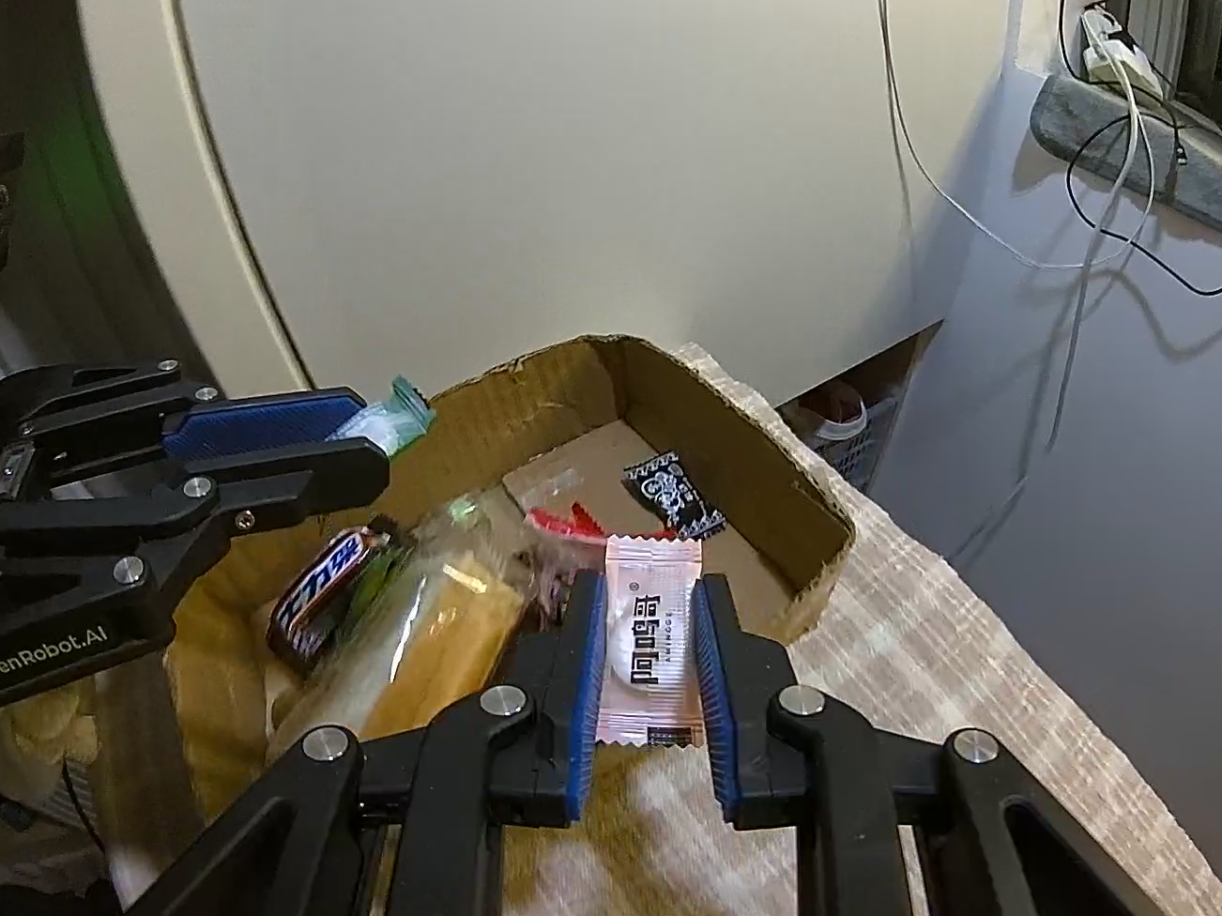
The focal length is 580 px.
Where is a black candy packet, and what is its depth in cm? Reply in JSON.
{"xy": [674, 499], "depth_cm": 27.1}
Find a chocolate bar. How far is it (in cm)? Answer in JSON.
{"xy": [325, 598], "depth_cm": 19.8}
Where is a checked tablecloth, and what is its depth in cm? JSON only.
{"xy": [968, 659], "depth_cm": 21.5}
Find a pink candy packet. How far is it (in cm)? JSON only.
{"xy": [650, 640], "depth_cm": 12.1}
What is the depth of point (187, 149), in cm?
15.4
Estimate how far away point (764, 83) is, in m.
0.295
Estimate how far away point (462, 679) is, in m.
0.162
